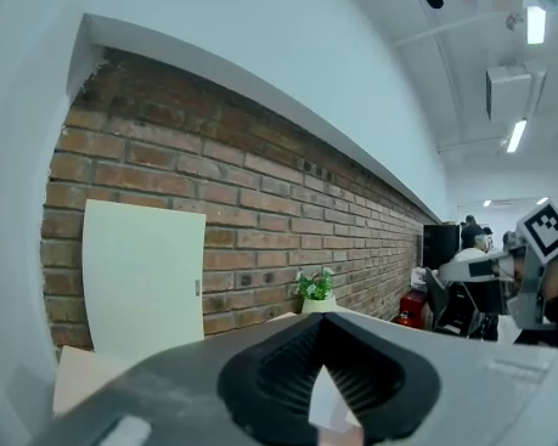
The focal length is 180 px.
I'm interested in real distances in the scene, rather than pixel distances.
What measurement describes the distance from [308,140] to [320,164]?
0.112 meters

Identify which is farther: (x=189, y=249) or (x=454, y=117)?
(x=454, y=117)

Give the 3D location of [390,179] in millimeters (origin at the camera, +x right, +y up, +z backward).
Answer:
(676, 271, -967)

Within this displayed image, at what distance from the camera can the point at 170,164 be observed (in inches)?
16.59

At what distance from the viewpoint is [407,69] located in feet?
4.691

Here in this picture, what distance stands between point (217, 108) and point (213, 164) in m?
0.170

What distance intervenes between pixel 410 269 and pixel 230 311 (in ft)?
5.534

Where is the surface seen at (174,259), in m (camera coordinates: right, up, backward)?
(-0.213, -0.073, -0.358)

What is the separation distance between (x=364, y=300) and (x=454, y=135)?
142.50 inches

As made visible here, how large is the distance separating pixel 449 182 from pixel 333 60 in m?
4.049

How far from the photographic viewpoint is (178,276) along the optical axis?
36.3 centimetres

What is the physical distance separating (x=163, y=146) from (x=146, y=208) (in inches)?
7.18

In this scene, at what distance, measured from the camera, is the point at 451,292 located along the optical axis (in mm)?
894

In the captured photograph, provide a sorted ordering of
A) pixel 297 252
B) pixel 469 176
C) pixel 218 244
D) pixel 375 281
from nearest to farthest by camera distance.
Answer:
pixel 218 244 < pixel 297 252 < pixel 375 281 < pixel 469 176

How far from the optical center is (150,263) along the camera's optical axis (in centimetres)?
33.0

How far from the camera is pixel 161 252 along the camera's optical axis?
34.3cm

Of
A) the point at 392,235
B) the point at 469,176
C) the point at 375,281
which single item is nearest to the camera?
the point at 375,281

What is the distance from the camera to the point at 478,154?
2.196m

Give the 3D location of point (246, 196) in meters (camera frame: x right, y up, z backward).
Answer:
(-0.097, 0.078, -0.541)

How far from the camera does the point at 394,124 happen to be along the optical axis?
36.72 inches

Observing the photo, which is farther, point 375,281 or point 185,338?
point 375,281

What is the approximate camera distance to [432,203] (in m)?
1.630

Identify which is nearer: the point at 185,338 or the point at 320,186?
the point at 185,338
